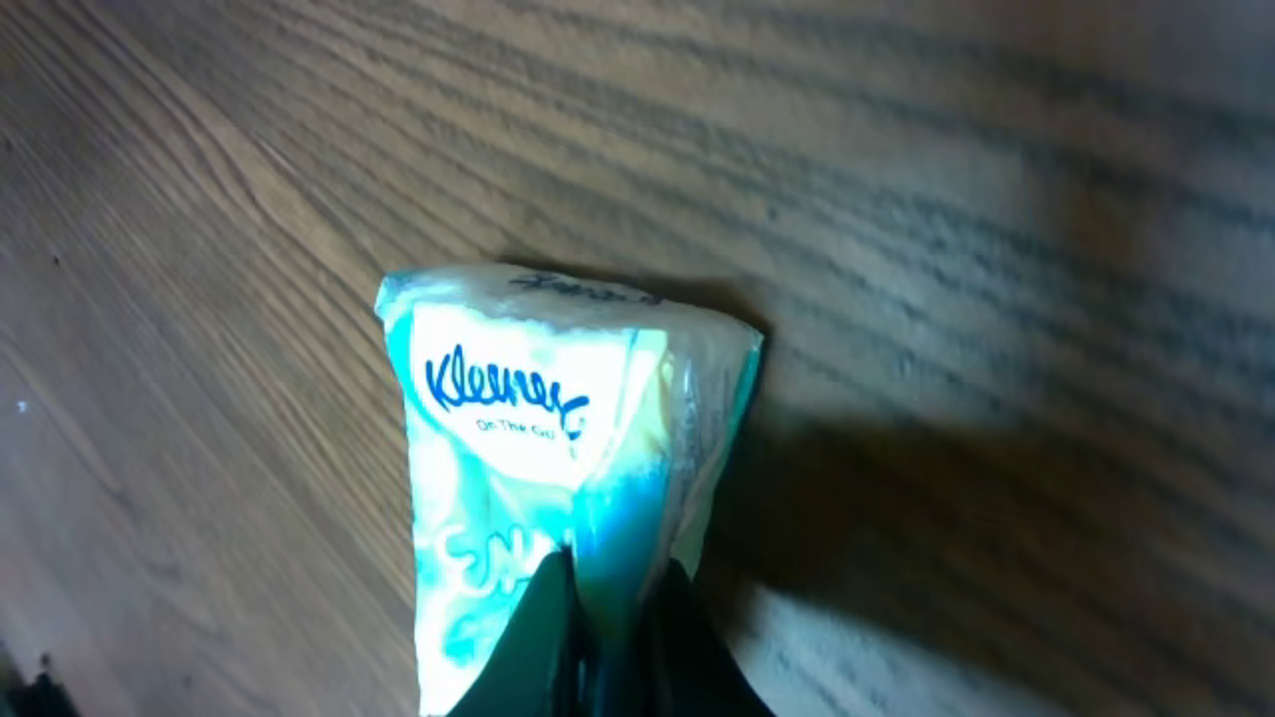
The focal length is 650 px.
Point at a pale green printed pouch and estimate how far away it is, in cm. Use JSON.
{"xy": [578, 379], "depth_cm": 7.7}
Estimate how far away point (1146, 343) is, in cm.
6.8
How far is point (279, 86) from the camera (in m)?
0.14
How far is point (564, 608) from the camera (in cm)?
7.4
